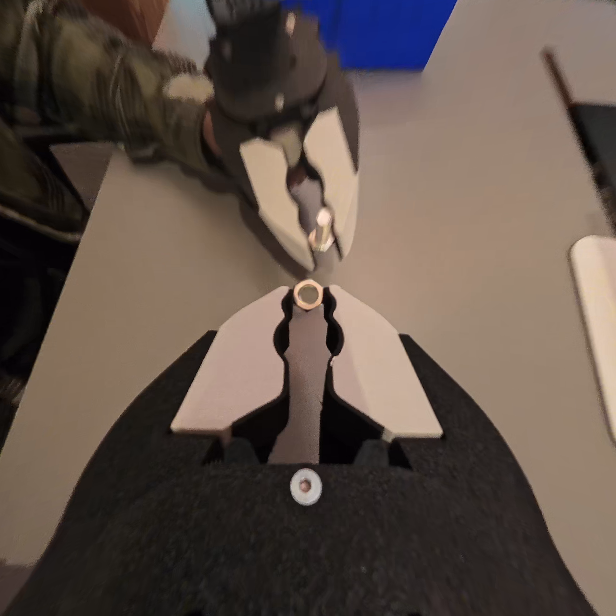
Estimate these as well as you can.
whether the plaid sleeve near (x=100, y=83) is farther from the viewer than the point at (x=414, y=360)
Write 1 for yes and 0 for no.
Answer: 1
Let me know the depth of the point at (x=558, y=412). (in metres) A rough figure will do.
Answer: Approx. 0.23 m
The hex nut near (x=307, y=296) — depth? (in metres) A rough figure will do.
Answer: Approx. 0.14 m
Camera distance of the blue bin near (x=383, y=30)? (in metres) A rough figure will do.
Answer: Approx. 0.32 m
which one closer to camera, the bolt near (x=321, y=233) or the point at (x=608, y=517)?
Answer: The bolt near (x=321, y=233)
Report the depth value at the point at (x=554, y=332). (in metres) A rough figure will do.
Answer: Approx. 0.25 m
how far is it the hex nut near (x=307, y=296) to the point at (x=209, y=125)
(in metres) A rough figure will do.
Answer: Approx. 0.19 m
Between the bolt near (x=321, y=233) and the plaid sleeve near (x=100, y=83), what's the distance? (in metres) A rough figure will do.
Answer: Approx. 0.29 m
